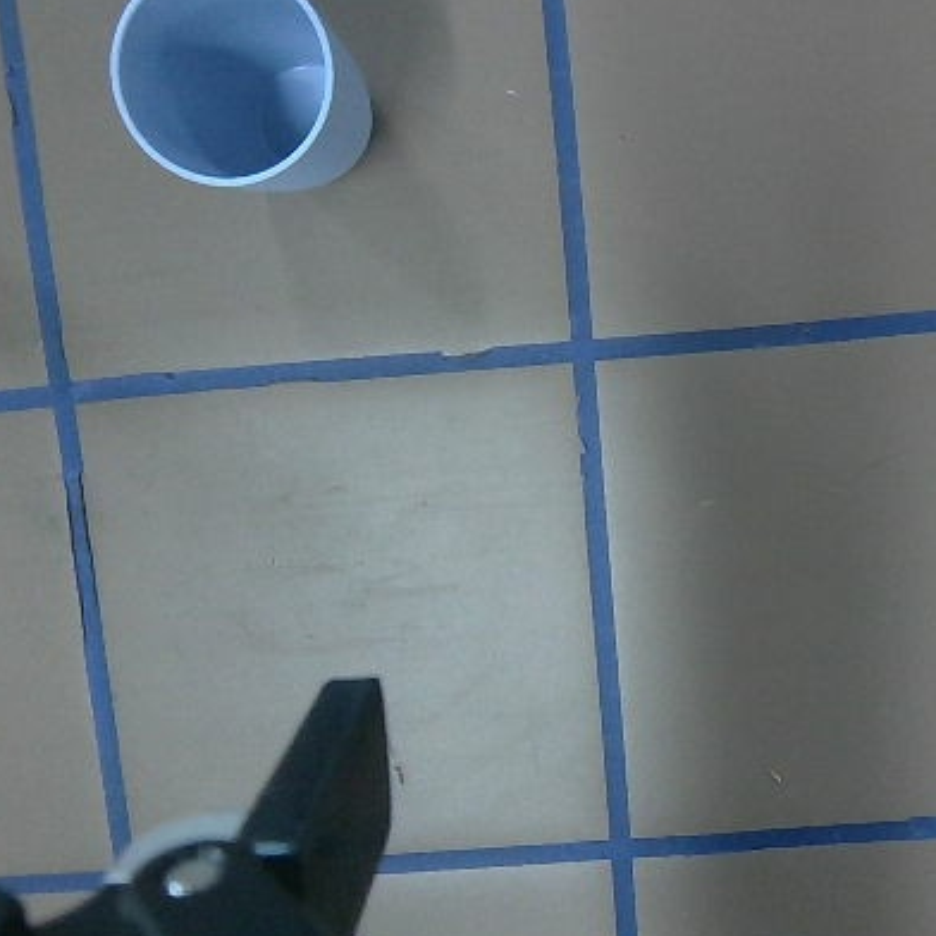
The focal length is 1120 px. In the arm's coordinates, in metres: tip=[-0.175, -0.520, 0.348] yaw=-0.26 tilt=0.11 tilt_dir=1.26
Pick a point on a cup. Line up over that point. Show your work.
Cup: at (239, 89)
Spot straight below the gripper: (677, 439)
Error right in the image ≈ -0.185 m
Error up in the image ≈ 0.156 m
Image right, in the arm's axes = (cos(yaw), sin(yaw)) = (cos(-0.26), sin(-0.26)) = (0.966, -0.257)
Image up, in the arm's axes = (-sin(yaw), cos(yaw)) = (0.257, 0.966)
Move = error right × image right + error up × image up = -0.185 × (0.966, -0.257) + 0.156 × (0.257, 0.966) = (-0.139, 0.198) m
Goal = tip + move = (-0.175, -0.520) + (-0.139, 0.198) = (-0.314, -0.322) m
Distance to move = √((-0.139)² + 0.198²) = 0.242 m
Lined up already (within 0.02 m)? 0.242 ≥ 0.02, so no
